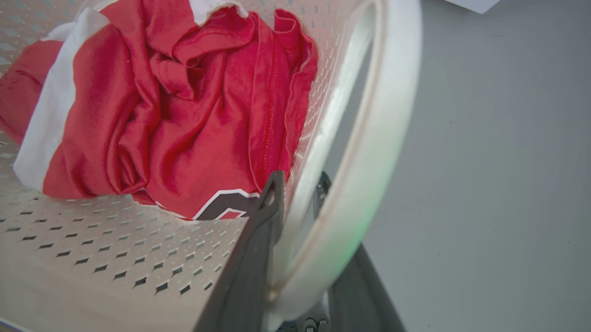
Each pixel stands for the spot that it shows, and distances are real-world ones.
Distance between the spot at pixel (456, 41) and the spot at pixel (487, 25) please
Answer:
approx. 81 mm
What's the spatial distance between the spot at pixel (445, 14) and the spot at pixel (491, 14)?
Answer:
approx. 103 mm
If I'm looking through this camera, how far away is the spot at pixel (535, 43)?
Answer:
approx. 441 mm
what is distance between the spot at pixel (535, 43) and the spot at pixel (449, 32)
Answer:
approx. 191 mm
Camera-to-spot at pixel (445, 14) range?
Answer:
approx. 444 mm
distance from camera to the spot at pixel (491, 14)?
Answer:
approx. 444 mm
